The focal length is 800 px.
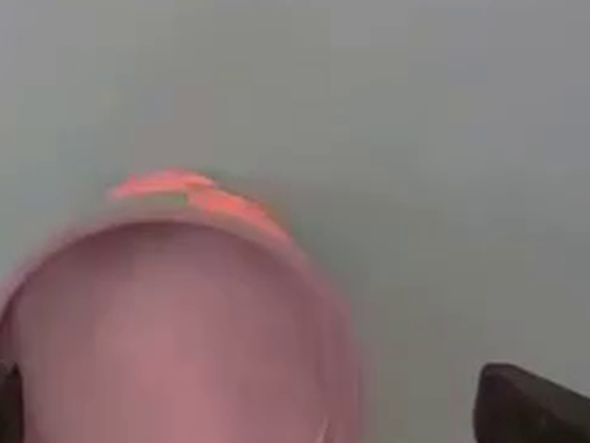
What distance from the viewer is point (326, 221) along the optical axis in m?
0.18

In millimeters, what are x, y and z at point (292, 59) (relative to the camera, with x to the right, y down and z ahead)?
(-1, -34, 170)

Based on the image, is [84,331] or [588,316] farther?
[588,316]

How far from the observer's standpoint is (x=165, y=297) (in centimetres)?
11.9

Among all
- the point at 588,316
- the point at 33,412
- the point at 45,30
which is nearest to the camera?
the point at 33,412

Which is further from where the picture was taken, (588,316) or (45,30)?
(588,316)

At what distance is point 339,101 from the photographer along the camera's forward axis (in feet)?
0.57

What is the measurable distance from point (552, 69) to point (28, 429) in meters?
0.13

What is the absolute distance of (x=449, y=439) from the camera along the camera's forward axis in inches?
7.44

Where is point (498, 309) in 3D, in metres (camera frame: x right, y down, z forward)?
(0.044, 0.020, 0.185)

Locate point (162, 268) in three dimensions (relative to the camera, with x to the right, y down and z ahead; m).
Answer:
(-0.020, 0.007, 0.118)

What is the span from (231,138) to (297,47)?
0.02 m

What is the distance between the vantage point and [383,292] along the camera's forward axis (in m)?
0.18

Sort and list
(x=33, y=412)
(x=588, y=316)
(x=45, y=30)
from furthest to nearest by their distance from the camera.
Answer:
(x=588, y=316), (x=45, y=30), (x=33, y=412)

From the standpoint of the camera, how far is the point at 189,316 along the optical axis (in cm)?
12.0

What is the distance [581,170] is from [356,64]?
5.4 cm

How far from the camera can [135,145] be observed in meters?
0.17

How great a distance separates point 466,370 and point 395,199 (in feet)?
0.14

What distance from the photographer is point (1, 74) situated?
162 mm

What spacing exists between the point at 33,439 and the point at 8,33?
3.45 inches

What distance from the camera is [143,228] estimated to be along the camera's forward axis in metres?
0.12

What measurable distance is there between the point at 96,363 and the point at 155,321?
1.1 cm
